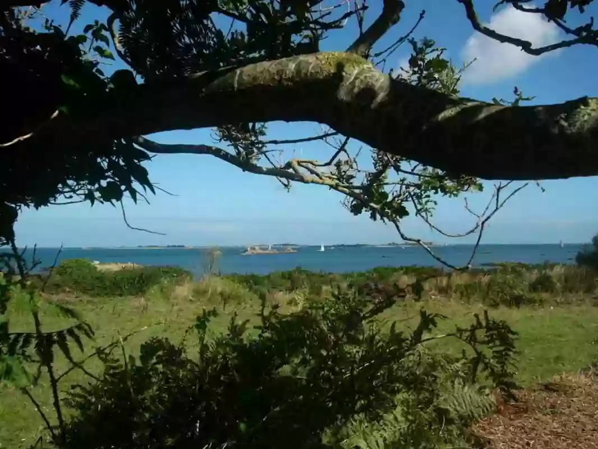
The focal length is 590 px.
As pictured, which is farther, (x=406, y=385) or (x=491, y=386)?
(x=491, y=386)

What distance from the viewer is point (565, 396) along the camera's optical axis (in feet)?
11.8

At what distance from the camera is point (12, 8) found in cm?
180

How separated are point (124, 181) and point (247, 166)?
78cm

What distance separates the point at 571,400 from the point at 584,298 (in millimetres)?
6123

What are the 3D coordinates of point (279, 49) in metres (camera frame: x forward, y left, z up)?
(1.91, 0.06, 0.57)

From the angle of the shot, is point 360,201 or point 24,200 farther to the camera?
point 360,201

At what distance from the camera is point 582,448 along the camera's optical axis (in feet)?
9.16

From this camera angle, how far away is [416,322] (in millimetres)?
2971

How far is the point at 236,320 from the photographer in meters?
2.66

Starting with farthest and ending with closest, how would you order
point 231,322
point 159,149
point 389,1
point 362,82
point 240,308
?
point 240,308, point 231,322, point 159,149, point 389,1, point 362,82

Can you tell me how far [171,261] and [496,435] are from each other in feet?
59.9

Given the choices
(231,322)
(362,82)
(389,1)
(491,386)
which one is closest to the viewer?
(362,82)

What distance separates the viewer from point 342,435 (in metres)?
1.92

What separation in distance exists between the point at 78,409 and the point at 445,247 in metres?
1.50

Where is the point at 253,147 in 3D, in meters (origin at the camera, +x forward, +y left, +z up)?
(2.83, 0.22, 0.37)

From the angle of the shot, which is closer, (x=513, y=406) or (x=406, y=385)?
(x=406, y=385)

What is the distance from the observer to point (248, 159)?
2.70 meters

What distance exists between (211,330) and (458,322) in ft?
8.50

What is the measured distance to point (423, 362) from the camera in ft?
8.04

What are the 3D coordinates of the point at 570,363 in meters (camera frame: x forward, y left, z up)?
(4.87, -2.26, -1.16)

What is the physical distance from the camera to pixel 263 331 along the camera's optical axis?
2.14 m

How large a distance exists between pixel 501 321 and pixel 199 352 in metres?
1.12
